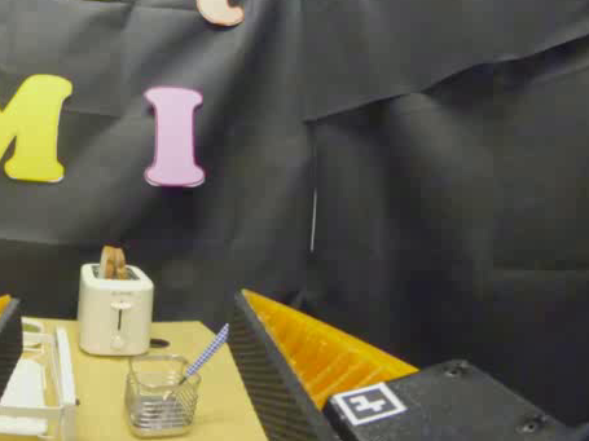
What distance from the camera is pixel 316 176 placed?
1.226 m

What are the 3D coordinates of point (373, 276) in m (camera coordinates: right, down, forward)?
(0.203, 0.160, 1.019)

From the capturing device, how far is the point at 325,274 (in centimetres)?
117.3

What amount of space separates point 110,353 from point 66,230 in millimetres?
418

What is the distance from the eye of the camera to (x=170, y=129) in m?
1.022

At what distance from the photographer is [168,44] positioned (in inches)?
40.29

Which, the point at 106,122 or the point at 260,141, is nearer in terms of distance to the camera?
the point at 106,122

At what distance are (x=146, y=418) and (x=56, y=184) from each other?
0.721m

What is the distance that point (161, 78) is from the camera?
3.325 feet

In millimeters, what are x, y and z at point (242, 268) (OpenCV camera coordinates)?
(-136, 151, 1150)

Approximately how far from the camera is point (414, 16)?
2.836ft

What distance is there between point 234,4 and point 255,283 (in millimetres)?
974

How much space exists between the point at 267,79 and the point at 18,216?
827 millimetres

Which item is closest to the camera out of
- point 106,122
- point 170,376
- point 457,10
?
point 170,376

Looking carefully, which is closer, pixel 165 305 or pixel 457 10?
pixel 457 10

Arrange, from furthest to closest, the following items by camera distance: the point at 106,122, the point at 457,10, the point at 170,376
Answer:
the point at 106,122, the point at 457,10, the point at 170,376

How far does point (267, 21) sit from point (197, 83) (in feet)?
1.215

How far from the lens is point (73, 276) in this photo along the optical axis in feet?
2.928

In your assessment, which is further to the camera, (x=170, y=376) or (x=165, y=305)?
(x=165, y=305)

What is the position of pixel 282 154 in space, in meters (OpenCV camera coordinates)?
(-0.032, -0.214, 1.189)

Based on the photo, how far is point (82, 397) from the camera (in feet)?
1.552

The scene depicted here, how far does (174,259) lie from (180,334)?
0.936 feet

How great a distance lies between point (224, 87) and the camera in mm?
1091
